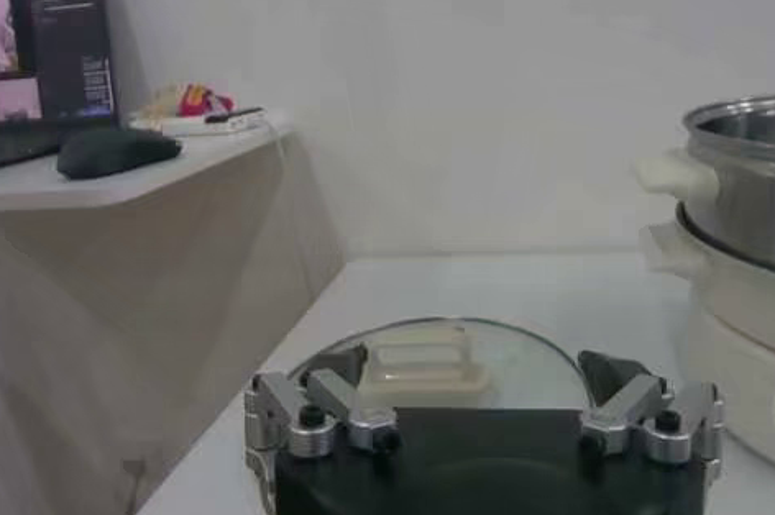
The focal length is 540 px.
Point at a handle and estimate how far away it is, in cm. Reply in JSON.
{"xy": [672, 173], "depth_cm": 36.1}
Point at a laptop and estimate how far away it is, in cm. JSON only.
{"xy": [18, 58], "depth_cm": 76.1}
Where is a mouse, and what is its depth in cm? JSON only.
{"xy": [102, 153], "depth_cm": 48.4}
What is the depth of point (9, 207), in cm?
45.8
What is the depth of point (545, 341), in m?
0.533
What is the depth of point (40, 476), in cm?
101.6
